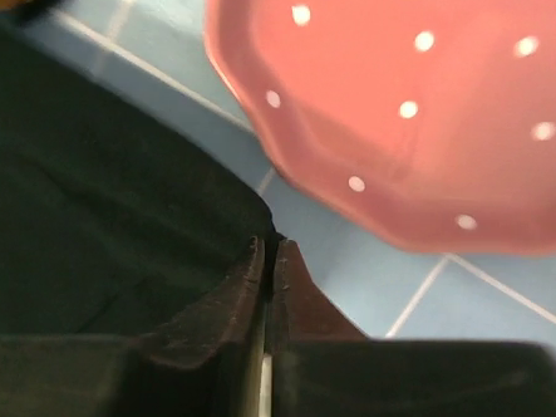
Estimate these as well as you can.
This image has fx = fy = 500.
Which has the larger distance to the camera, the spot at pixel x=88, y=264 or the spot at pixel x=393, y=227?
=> The spot at pixel x=88, y=264.
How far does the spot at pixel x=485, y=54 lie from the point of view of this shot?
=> 17.1 cm.
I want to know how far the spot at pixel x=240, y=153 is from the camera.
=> 20.1 cm.
